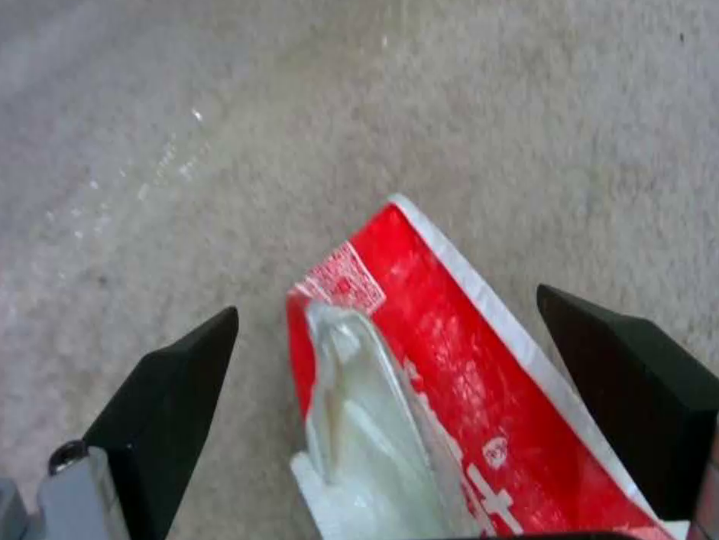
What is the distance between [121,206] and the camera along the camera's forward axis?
20.0 cm

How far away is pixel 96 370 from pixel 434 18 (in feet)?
0.728

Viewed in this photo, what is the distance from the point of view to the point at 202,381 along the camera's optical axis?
0.100 m

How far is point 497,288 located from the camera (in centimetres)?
16.0

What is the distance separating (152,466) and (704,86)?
0.252m

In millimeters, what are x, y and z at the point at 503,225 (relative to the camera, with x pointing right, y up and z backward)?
(65, 15, -169)

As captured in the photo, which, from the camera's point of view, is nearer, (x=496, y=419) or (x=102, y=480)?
(x=102, y=480)

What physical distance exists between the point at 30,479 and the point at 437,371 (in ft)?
0.565

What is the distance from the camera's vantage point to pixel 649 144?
174 mm

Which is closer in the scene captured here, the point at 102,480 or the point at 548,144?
the point at 102,480

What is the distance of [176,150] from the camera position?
0.208m

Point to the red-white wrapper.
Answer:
(444, 391)

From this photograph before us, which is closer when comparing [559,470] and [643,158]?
[559,470]

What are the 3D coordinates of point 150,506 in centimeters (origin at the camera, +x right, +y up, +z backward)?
(-4.3, -3.6, -7.7)

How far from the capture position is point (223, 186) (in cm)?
19.6

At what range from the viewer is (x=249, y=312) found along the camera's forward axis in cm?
17.0

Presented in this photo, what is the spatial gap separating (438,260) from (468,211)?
29 millimetres

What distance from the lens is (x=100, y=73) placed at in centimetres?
23.8
